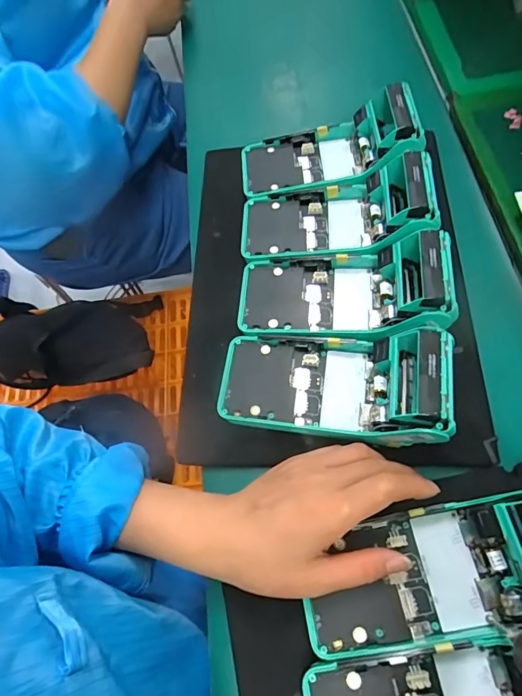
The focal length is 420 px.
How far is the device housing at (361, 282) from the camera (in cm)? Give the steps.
Edge pixels: (238, 316), (454, 278)
Physical size ≈ 18.0 cm
Apparent size = √((454 − 238)² + (316 − 278)²) = 219 px
Distance = focal length × physical size ÷ apparent size = 420 × 18.0 ÷ 219 = 34.5 cm
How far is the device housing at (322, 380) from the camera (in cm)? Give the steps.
Edge pixels: (219, 390), (453, 386)
Physical size ≈ 17.4 cm
Apparent size = √((453 − 219)² + (390 − 386)²) = 234 px
Distance = focal length × physical size ÷ apparent size = 420 × 17.4 ÷ 234 = 31.2 cm
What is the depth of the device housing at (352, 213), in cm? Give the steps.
Edge pixels: (240, 246), (435, 189)
Physical size ≈ 18.2 cm
Apparent size = √((435 − 240)² + (246 − 189)²) = 203 px
Distance = focal length × physical size ÷ apparent size = 420 × 18.2 ÷ 203 = 37.7 cm
